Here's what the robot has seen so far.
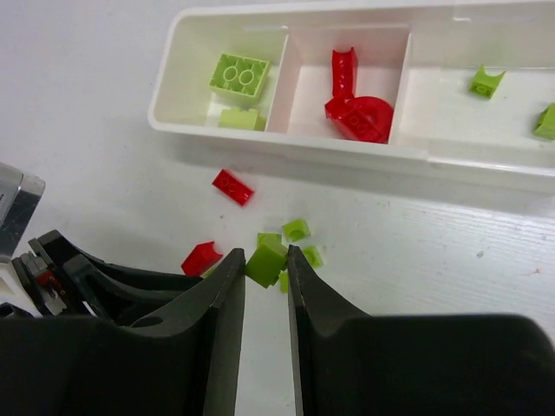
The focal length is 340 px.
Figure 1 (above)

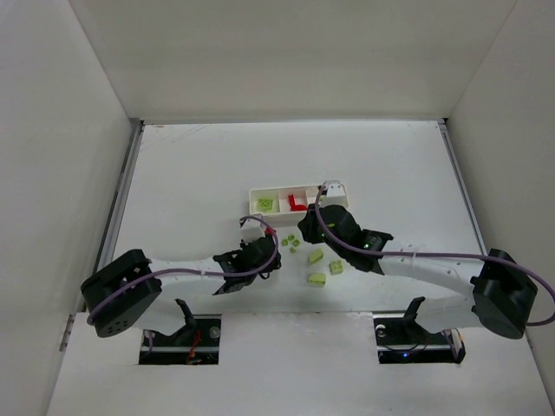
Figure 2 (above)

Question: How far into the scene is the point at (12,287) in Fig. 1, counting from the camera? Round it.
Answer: 0.17 meters

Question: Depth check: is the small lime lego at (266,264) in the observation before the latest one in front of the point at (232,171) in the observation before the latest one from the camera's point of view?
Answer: Yes

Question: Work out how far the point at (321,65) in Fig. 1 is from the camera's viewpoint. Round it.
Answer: 0.28 meters

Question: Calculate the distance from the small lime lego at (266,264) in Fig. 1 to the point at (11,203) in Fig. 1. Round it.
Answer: 0.12 meters

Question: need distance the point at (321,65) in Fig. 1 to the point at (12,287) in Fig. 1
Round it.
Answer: 0.25 meters

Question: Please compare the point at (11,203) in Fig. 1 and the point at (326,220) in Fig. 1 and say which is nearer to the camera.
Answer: The point at (11,203) in Fig. 1

